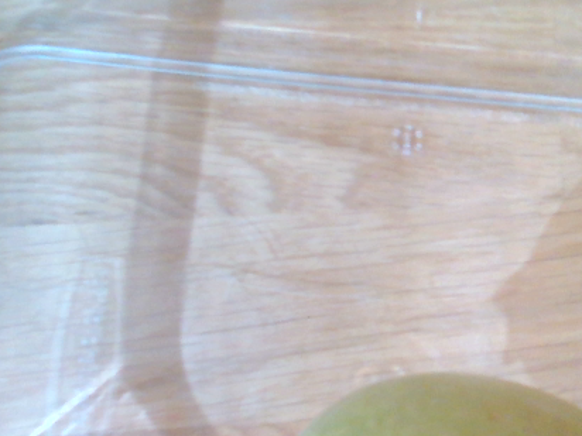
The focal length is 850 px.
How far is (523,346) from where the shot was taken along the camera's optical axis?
0.22 metres

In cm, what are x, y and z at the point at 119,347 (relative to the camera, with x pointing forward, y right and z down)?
(21.2, -4.3, 3.3)

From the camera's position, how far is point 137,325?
0.696ft

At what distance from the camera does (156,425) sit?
0.21m

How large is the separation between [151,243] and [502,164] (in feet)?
0.30

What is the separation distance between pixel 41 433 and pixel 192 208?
0.222ft

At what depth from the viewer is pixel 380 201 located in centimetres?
22.0

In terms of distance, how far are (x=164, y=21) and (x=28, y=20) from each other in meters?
0.03

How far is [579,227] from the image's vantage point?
22.4cm

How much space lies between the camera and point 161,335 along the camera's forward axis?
0.21 metres

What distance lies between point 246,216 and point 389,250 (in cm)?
3.7

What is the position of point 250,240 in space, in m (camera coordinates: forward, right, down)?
(0.216, -0.010, 0.006)

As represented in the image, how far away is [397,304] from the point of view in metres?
0.22

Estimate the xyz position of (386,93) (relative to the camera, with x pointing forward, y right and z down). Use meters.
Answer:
(0.221, 0.024, -0.032)

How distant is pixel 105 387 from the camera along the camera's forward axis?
0.21 meters

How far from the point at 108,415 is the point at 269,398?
4.0 centimetres

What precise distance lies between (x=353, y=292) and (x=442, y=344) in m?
0.03

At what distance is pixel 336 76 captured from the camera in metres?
0.22
